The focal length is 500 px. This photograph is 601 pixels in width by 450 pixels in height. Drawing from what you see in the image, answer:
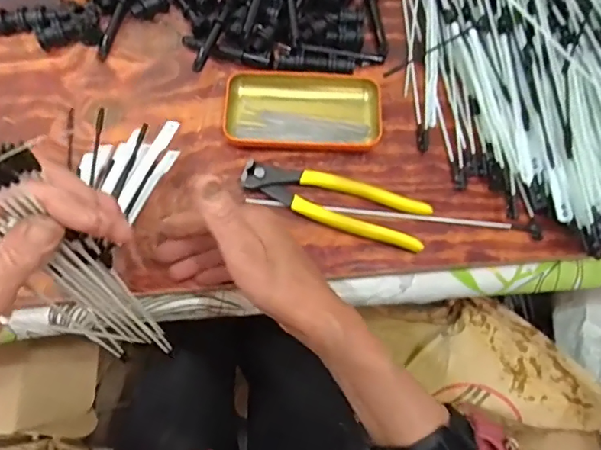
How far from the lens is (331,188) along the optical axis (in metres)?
0.45

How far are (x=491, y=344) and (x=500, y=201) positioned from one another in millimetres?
181

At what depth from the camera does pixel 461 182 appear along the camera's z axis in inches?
17.88

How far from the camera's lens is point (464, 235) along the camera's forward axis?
1.459ft

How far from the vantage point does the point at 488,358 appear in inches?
21.51

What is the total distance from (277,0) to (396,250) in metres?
0.28

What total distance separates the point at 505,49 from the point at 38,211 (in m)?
0.42

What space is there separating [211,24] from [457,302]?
0.40m

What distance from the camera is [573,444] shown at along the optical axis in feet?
2.78

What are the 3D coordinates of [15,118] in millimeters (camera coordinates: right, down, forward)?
(-273, -102, 471)

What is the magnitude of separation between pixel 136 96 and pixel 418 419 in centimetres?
38.3

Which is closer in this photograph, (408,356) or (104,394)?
(408,356)

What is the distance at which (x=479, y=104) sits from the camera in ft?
1.55

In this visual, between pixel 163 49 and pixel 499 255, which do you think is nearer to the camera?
pixel 499 255

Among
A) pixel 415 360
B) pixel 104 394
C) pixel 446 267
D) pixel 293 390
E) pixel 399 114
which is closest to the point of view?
pixel 446 267

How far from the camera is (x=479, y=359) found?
545 mm

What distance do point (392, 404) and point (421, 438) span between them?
0.094 feet

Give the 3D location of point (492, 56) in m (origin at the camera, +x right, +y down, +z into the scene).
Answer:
(0.181, -0.159, 0.472)

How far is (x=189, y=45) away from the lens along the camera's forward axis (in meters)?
0.51

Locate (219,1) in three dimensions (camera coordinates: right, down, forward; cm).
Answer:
(-8.4, -23.3, 51.5)

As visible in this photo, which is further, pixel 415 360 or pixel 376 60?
pixel 415 360

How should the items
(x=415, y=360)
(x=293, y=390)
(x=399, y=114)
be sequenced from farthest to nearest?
(x=293, y=390)
(x=415, y=360)
(x=399, y=114)

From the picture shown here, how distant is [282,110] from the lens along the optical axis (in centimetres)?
49.0
